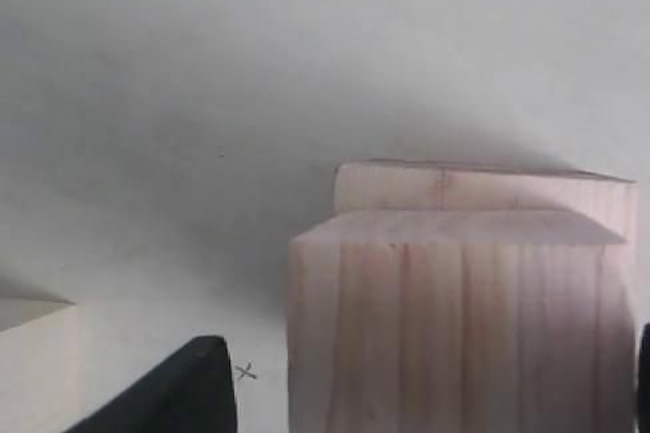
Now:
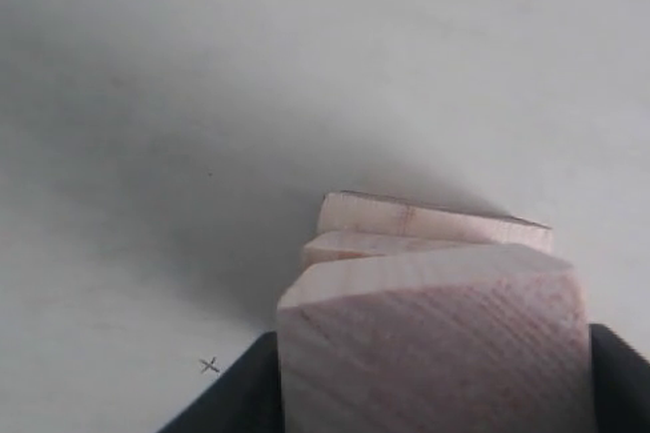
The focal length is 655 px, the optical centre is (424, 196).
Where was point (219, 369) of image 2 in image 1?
[256, 376]
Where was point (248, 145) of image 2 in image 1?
[260, 119]
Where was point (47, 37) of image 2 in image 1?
[25, 19]
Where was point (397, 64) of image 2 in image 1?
[423, 1]
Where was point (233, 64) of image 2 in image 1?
[232, 25]
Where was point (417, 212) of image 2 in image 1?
[456, 178]
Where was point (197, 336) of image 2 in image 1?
[229, 341]
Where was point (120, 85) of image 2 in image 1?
[110, 65]
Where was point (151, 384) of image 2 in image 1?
hidden
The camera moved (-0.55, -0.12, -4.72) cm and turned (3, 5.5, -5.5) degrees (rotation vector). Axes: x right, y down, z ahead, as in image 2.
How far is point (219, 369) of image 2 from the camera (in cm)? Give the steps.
Same point in image 1: (256, 376)
Lens distortion: small
With the camera's turn undone = (256, 376) rotated by (-3, -5.5, 5.5) degrees = (165, 399)
Disparity in x = 165 − 219 = -54 px
Pixels from centre = 165 − 424 = -259 px
Depth = (focal length × move right − pixels from centre × move ahead) / disparity = (655 × (-0.55) − (-259) × (-4.72)) / (-54) = (-360.25 − 1222.48) / (-54) = -1582.73 / (-54) = 29.3 cm
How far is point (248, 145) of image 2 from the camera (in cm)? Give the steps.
Same point in image 1: (260, 119)
Lens distortion: small
With the camera's turn undone = (260, 119) rotated by (-3, -5.5, 5.5) degrees = (199, 133)
Disparity in x = 199 − 248 = -49 px
Pixels from centre = 199 − 424 = -225 px
Depth = (focal length × move right − pixels from centre × move ahead) / disparity = (655 × (-0.55) − (-225) × (-4.72)) / (-49) = (-360.25 − 1062) / (-49) = -1422.25 / (-49) = 29.0 cm
